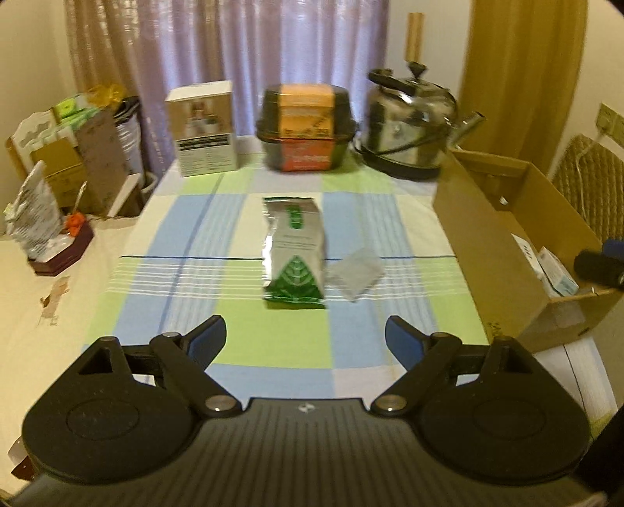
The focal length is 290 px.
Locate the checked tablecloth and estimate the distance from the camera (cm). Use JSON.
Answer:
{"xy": [176, 242], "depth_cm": 45.4}

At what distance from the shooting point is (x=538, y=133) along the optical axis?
0.716m

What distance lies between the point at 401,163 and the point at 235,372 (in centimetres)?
50.6

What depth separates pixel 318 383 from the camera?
11.71 inches

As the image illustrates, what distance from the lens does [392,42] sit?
42.08 inches

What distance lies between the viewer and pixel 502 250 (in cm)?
30.1

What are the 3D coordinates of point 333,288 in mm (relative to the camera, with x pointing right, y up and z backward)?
(36, -53, -395)

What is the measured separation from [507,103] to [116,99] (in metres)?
1.688

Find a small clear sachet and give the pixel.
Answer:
(356, 274)

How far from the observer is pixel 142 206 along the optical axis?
1366mm

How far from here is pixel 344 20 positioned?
1120 millimetres

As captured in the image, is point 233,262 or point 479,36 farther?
point 479,36

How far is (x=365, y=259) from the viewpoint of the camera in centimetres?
43.5

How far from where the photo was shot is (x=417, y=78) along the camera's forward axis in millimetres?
518

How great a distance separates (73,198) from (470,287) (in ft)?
4.276

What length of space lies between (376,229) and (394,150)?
0.198 metres

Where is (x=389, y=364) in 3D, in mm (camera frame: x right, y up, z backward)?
(96, -134, -313)

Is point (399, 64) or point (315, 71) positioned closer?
point (399, 64)

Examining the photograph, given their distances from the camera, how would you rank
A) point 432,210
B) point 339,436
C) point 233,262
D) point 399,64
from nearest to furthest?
point 339,436 < point 233,262 < point 432,210 < point 399,64
